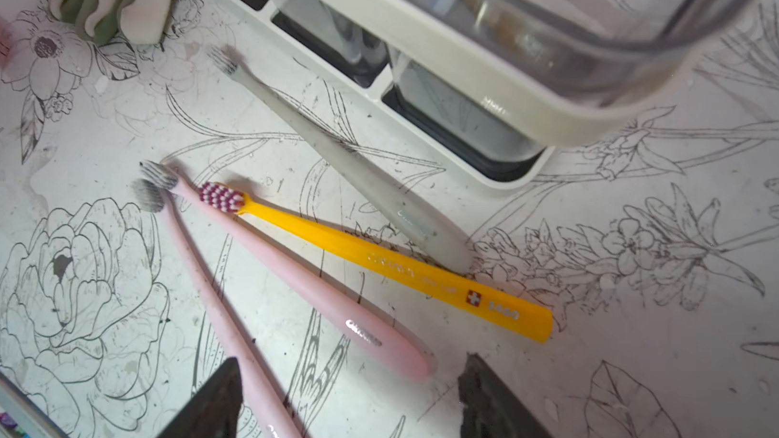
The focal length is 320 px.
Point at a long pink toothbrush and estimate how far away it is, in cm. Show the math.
Pixel: (376, 337)
Edge pixels: (143, 171), (428, 374)
Size in the image = √((428 − 143)² + (374 − 171)²) = 350 px
Physical size ≈ 18.1 cm
Distance = focal length × physical size / size in the image = 320 × 18.1 / 350 = 16.5 cm
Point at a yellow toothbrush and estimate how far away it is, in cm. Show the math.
Pixel: (488, 303)
Edge pixels: (199, 193), (551, 328)
Size in the image = √((551 − 199)² + (328 − 193)²) = 377 px
Physical size ≈ 17.4 cm
Distance = focal length × physical size / size in the image = 320 × 17.4 / 377 = 14.8 cm
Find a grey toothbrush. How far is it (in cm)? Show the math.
Pixel: (424, 229)
Edge pixels: (208, 54), (470, 266)
Size in the image = √((470 − 208)² + (266 − 54)²) = 337 px
Physical size ≈ 17.5 cm
Distance = focal length × physical size / size in the image = 320 × 17.5 / 337 = 16.6 cm
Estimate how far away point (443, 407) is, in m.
0.15
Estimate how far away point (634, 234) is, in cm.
14.0
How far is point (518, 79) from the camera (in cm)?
6.4
